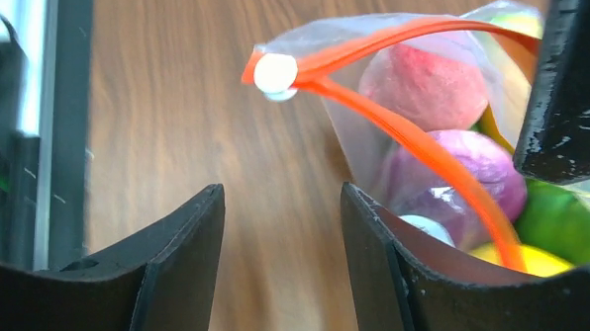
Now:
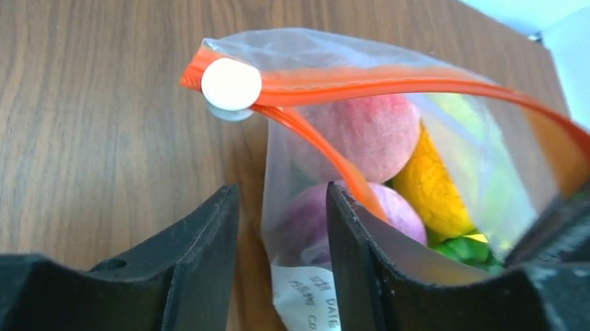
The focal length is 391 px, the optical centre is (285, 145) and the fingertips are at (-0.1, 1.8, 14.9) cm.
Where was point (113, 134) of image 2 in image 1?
[209, 145]
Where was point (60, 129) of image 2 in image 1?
[170, 149]
